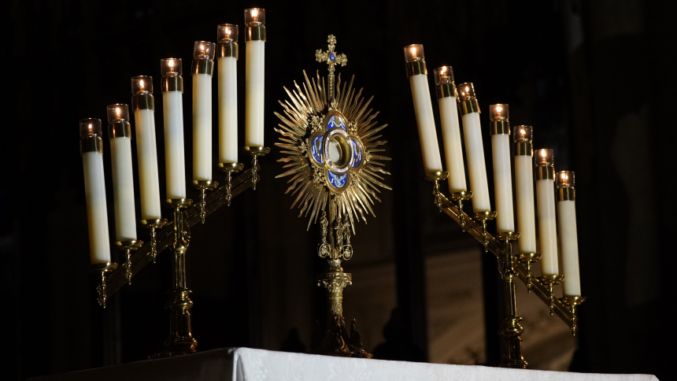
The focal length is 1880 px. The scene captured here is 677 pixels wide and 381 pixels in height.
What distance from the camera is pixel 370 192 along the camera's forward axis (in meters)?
5.92

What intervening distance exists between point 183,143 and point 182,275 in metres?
0.32

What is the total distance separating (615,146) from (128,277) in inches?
127

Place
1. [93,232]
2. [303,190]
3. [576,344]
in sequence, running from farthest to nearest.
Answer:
[576,344]
[303,190]
[93,232]

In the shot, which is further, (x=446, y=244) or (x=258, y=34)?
(x=446, y=244)

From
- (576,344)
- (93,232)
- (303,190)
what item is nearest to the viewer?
(93,232)

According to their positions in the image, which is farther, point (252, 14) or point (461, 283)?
point (461, 283)

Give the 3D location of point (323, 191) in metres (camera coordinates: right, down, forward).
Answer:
(-0.04, 0.00, 5.70)

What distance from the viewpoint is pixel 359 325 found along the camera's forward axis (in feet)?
22.6

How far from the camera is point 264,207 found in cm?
658

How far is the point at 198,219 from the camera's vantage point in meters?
4.70

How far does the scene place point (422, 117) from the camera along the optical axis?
5.63 metres

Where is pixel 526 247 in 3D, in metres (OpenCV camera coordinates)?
(0.57, 0.17, 5.68)

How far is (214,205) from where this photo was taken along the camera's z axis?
15.9 feet

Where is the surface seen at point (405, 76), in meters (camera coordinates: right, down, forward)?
(0.27, -0.45, 7.47)

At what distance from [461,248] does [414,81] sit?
1.72 metres

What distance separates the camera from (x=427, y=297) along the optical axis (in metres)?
7.12

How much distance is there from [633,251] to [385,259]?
0.94 metres

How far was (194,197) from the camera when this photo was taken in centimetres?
634

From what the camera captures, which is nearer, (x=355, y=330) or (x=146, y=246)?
(x=146, y=246)

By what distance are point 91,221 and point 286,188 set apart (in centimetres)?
230

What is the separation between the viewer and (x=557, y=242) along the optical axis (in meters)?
6.98

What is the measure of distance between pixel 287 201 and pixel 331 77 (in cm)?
90
